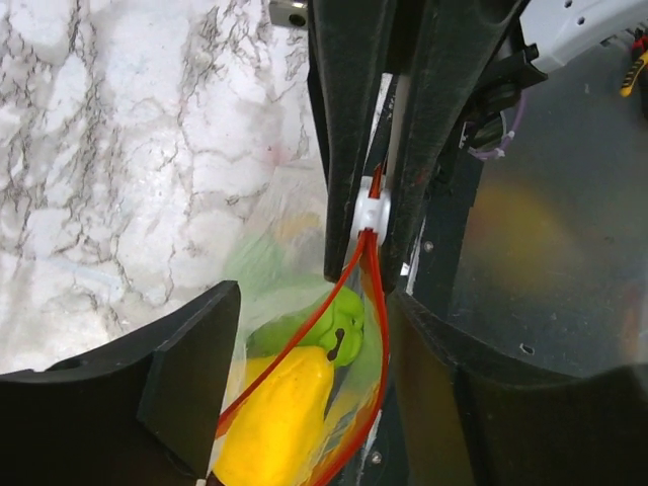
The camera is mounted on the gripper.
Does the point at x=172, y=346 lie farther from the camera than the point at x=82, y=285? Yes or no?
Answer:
No.
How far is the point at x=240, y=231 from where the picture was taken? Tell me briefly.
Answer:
Roughly 39.3 centimetres from the viewpoint.
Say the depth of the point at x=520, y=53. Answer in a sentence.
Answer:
It's 35.1 centimetres away.
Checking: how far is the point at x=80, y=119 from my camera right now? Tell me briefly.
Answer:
About 35.1 centimetres from the camera.
